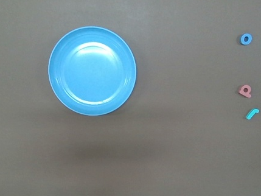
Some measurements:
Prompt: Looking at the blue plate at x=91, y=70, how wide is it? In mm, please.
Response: 198

